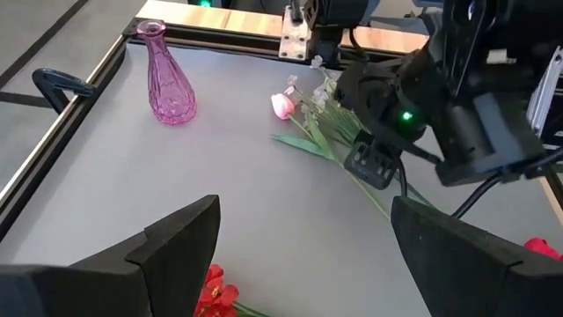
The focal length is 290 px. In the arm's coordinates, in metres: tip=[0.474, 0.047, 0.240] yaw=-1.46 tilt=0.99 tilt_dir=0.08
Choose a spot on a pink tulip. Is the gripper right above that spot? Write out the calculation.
Pink tulip: at (281, 105)
Spot straight below the gripper: (283, 315)
Gap right in the image ≈ -0.004 m
Gap up in the image ≈ 0.295 m
Image right, in the arm's axes = (cos(yaw), sin(yaw)) = (cos(-1.46), sin(-1.46)) = (0.111, -0.994)
Image up, in the arm's axes = (-sin(yaw), cos(yaw)) = (0.994, 0.111)
Move = gap right * image right + gap up * image up = -0.004 * (0.111, -0.994) + 0.295 * (0.994, 0.111) = (0.293, 0.037) m
Target = tip + move = (0.474, 0.047) + (0.293, 0.037) = (0.767, 0.084) m
Length of the move = sqrt(0.293^2 + 0.037^2) = 0.295 m
Lined up (within 0.02 m)? 0.295 >= 0.02, so no
